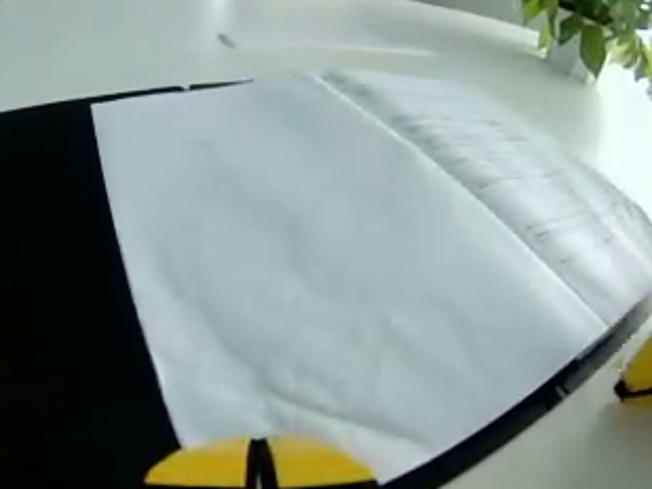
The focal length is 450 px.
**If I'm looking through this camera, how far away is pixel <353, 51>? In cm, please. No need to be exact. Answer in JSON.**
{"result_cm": 49}

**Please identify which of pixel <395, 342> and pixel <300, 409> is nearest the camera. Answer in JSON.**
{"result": "pixel <300, 409>"}

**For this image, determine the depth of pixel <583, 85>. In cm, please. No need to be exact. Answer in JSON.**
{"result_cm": 72}

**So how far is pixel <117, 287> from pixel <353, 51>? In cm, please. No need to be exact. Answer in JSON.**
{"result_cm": 43}

